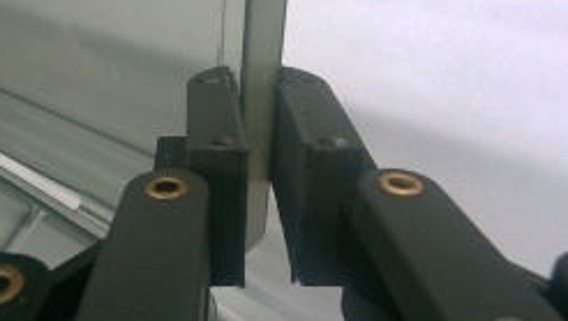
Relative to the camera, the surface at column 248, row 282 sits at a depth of 14.6 cm.
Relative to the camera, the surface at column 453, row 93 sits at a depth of 15.8 cm.
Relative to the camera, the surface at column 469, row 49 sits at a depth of 16.4 cm.
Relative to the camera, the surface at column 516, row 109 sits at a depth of 15.1 cm.
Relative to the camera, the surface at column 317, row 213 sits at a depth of 8.1 cm.
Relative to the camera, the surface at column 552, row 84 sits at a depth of 15.2 cm.
